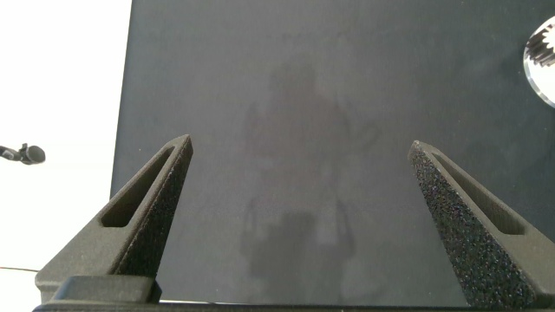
What depth would a depth sensor at the camera report for pixel [510, 265] in centimeters? Tell me briefly. The picture puts pixel [510, 265] at a depth of 7.0 centimeters.
If I'm looking through this camera, how far away is pixel [479, 161] in centimeters? Tell me briefly. Judging by eye, pixel [479, 161] is 33.7 centimeters from the camera.
Which one is less deep in the scene, pixel [202, 37] or pixel [100, 222]? Use a full sentence. Looking at pixel [202, 37] and pixel [100, 222], what sits nearer the lens is pixel [100, 222].
distance from camera to pixel [495, 47] in centimeters? Tell me briefly. The range from the camera to pixel [495, 47] is 36.0 centimeters.
I need the actual distance from pixel [100, 222] to pixel [495, 47], not the on-screen one. [centimeters] Use a full sentence. In the real scene, pixel [100, 222] and pixel [495, 47] are separated by 46.3 centimeters, point to point.
How far from the camera would you say pixel [338, 254] is in centimeters? Tell me briefly. Judging by eye, pixel [338, 254] is 33.0 centimeters from the camera.
How far would I have to move to get from pixel [259, 17] to pixel [479, 161] in a straight line in centimeters? Use a full sentence. Measured point to point, pixel [259, 17] and pixel [479, 161] are 33.7 centimeters apart.
